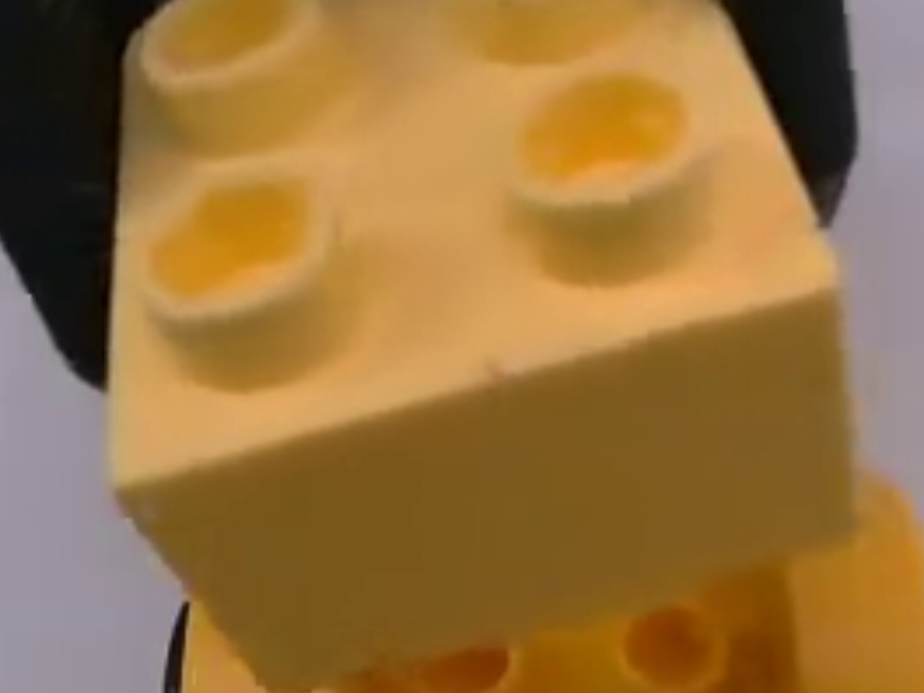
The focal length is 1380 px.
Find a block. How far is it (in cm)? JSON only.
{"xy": [477, 292], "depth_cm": 6.2}
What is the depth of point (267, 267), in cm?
6.6
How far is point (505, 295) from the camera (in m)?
0.062
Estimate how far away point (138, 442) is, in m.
0.062
